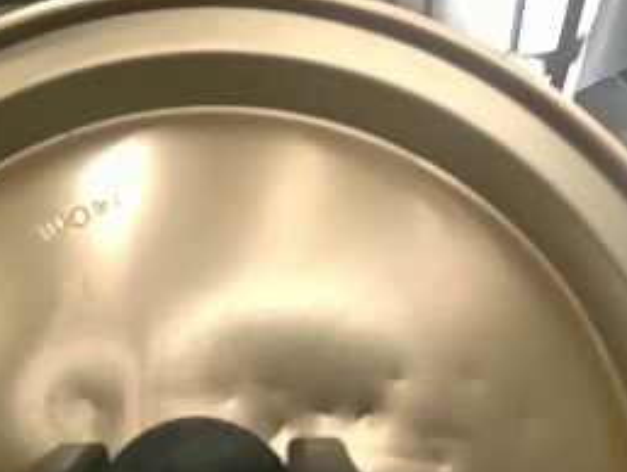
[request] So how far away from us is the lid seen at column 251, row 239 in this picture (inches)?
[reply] Around 5.8 in.
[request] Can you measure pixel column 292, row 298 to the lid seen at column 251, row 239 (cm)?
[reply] Around 1.1 cm.
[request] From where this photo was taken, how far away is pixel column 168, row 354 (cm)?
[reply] Around 14.3 cm.
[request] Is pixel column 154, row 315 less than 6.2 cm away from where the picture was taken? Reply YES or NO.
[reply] NO.
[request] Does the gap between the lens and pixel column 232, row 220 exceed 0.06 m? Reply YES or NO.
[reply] YES.
